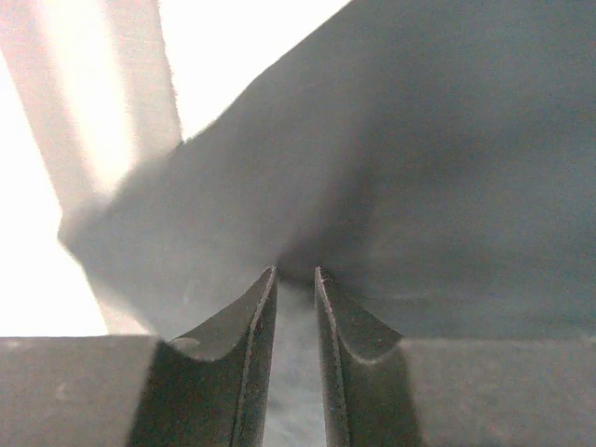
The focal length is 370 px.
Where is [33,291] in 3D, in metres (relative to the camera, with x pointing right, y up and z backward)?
(-0.208, -0.051, -0.284)

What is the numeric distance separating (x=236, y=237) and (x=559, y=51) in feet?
0.425

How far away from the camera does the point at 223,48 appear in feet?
0.401

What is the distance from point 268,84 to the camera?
0.122 m

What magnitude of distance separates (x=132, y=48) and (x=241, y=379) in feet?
0.419

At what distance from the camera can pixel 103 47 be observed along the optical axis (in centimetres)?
14.1

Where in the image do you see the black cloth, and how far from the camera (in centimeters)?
[419,168], 11.6 centimeters

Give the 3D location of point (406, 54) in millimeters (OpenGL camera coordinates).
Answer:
(30, 48, -101)

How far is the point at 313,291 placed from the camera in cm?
16.0

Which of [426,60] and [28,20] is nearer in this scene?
[426,60]

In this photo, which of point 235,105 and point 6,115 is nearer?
point 235,105

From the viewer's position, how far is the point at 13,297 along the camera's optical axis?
306mm

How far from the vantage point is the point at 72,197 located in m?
0.200

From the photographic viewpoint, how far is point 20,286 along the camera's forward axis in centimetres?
29.0

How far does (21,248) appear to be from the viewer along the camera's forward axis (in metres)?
0.255

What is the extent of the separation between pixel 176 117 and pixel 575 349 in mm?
144

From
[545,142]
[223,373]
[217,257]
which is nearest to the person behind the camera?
[223,373]

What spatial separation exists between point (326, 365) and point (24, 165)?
0.204 m
